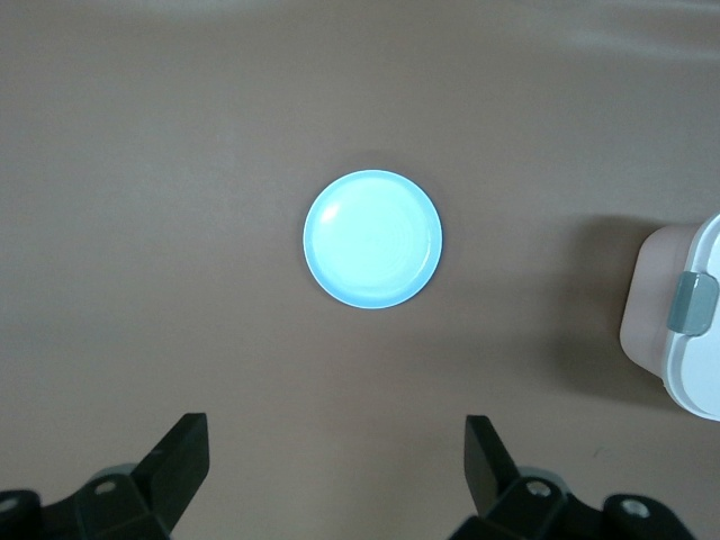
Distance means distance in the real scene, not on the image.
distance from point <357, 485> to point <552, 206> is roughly 19.2 in
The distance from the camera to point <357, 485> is 25.1 in.
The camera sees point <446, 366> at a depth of 24.4 in.
